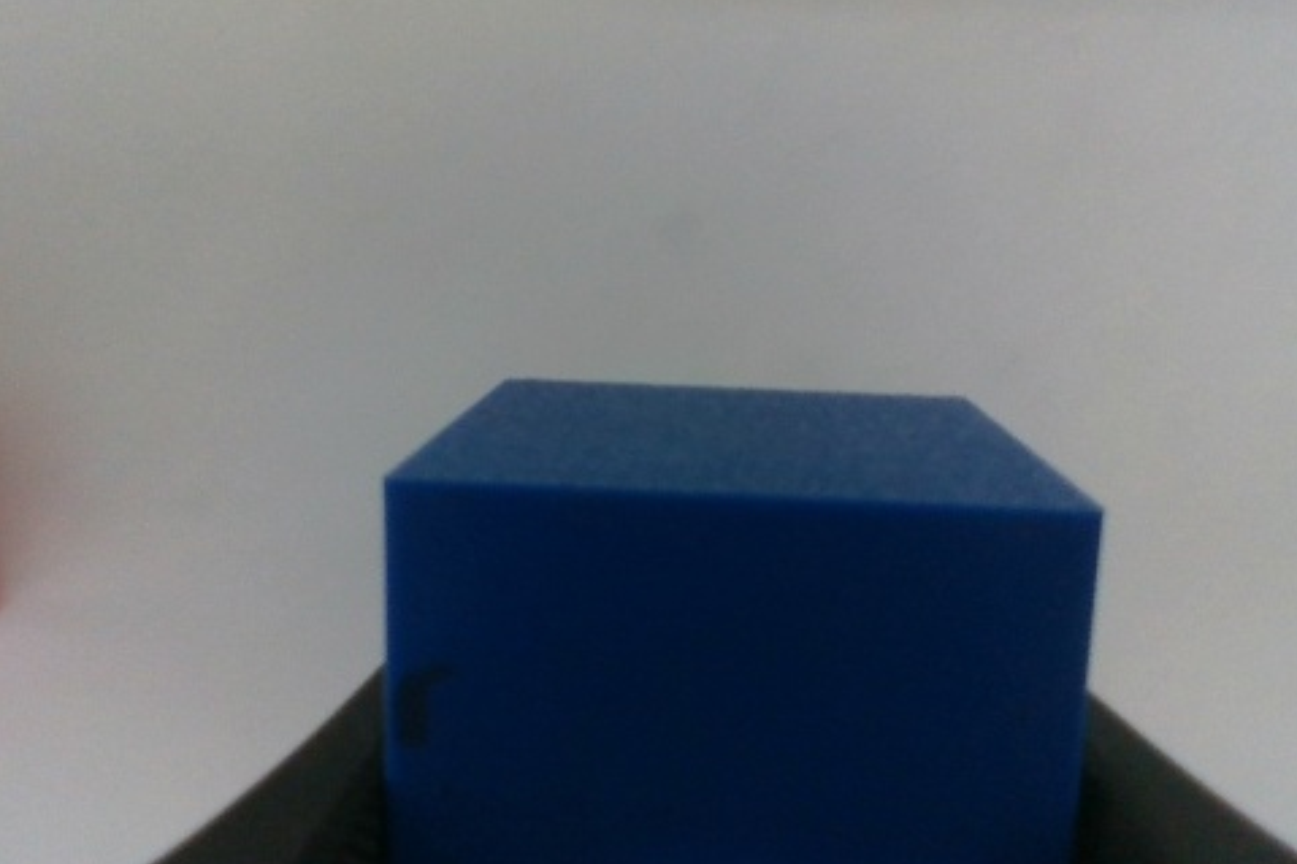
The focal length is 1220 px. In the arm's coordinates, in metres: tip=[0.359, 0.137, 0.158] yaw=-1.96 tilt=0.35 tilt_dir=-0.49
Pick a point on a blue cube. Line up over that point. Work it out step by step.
Blue cube: pixel (727, 667)
Where the gripper would land: (704, 759)
Offset right in the picture: about 0.000 m
Offset up in the picture: about 0.014 m
Picture right, in the arm's axes = (cos(yaw), sin(yaw)) = (cos(-1.96), sin(-1.96)) = (-0.379, -0.925)
Picture up, in the arm's axes = (-sin(yaw), cos(yaw)) = (0.925, -0.379)
Move = offset right * picture right + offset up * picture up = 0.000 * (-0.379, -0.925) + 0.014 * (0.925, -0.379) = (0.013, -0.005) m
New position = tip + move = (0.359, 0.137) + (0.013, -0.005) = (0.372, 0.132) m
Length of the move = sqrt(0.013^2 + (-0.005)^2) = 0.014 m
Lined up to begin with (within 0.02 m)? 0.014 < 0.02, so yes
